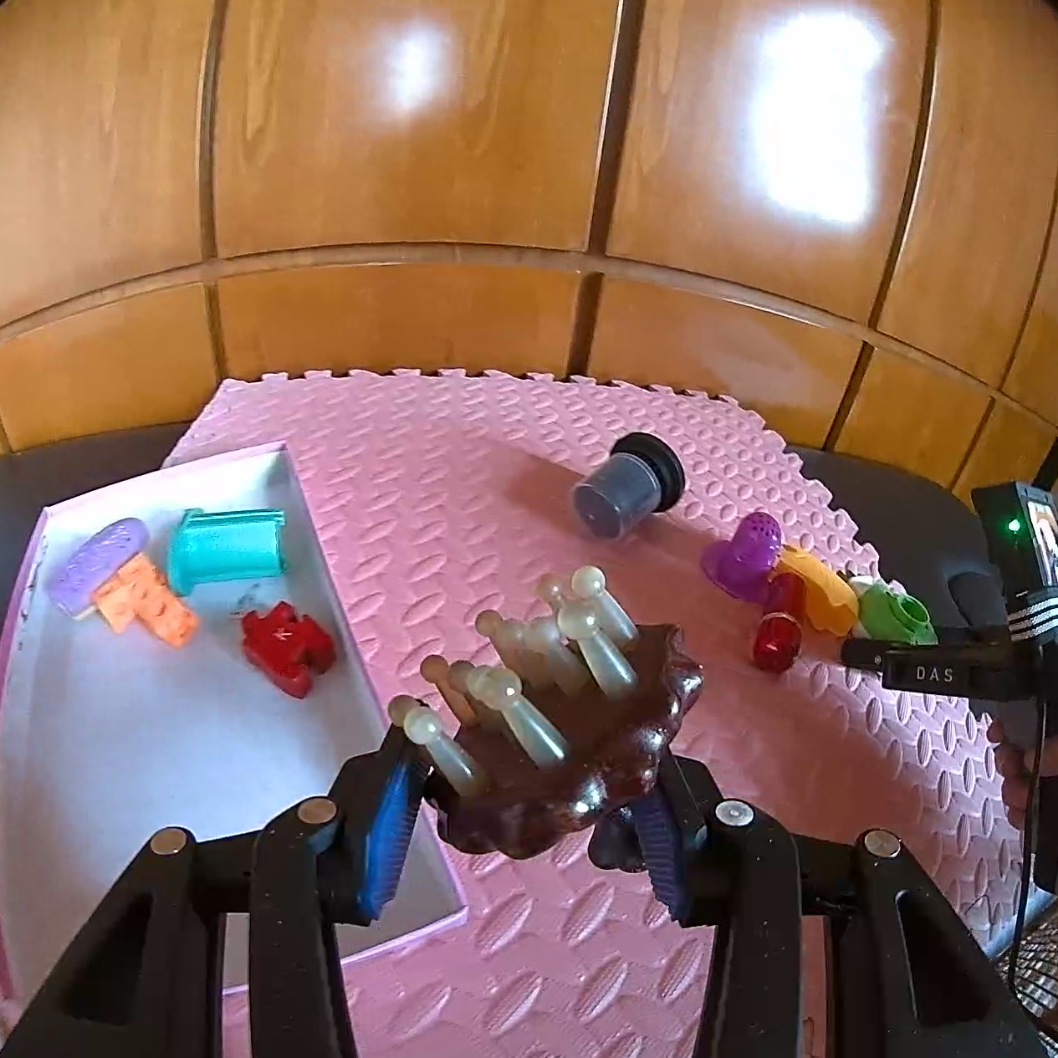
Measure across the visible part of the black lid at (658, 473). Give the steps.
Real span ≈ 5.4 cm
Edges: (628, 433), (678, 499)
Apparent span = √((678 - 628)² + (499 - 433)²) = 83 px
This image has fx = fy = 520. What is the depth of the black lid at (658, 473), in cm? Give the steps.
Depth = focal length · real span / apparent span = 520 · 5.4 / 83 = 33.8 cm
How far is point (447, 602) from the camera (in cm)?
26.6
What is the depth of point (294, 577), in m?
0.255
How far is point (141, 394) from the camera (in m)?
0.428
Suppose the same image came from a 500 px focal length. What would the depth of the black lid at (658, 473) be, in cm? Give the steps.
Depth = focal length · real span / apparent span = 500 · 5.4 / 83 = 32.5 cm
